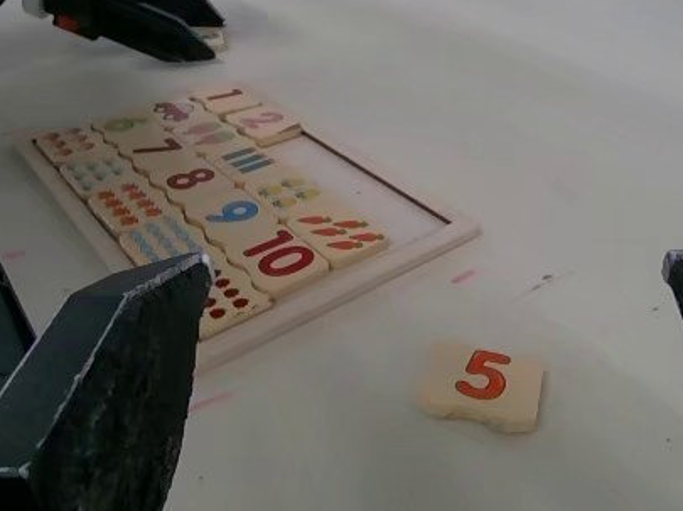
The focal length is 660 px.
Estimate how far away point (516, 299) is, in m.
0.238
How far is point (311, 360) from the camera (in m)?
0.212
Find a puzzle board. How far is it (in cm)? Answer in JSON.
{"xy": [302, 223], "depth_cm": 26.8}
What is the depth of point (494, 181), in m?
0.306
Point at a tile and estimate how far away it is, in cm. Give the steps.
Pixel: (474, 383)
Edges: (425, 374), (538, 399)
Apparent size = sqrt((538 - 425)^2 + (399 - 374)^2) = 116 px
Actual size: about 3.5 cm
Depth = focal length * actual size / apparent size = 660 * 3.5 / 116 = 19.9 cm
